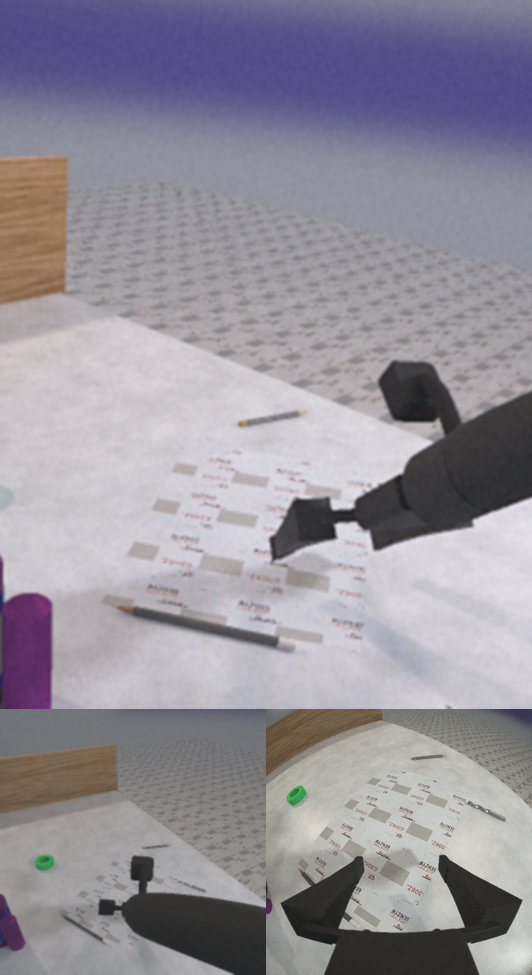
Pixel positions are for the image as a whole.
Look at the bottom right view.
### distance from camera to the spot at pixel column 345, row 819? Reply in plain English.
The picture puts the spot at pixel column 345, row 819 at a depth of 26.0 cm.

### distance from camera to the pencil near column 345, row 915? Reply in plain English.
The picture puts the pencil near column 345, row 915 at a depth of 17.0 cm.

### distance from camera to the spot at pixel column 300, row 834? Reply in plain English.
The picture puts the spot at pixel column 300, row 834 at a depth of 25.5 cm.

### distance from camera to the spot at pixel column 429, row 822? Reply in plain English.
The picture puts the spot at pixel column 429, row 822 at a depth of 23.9 cm.

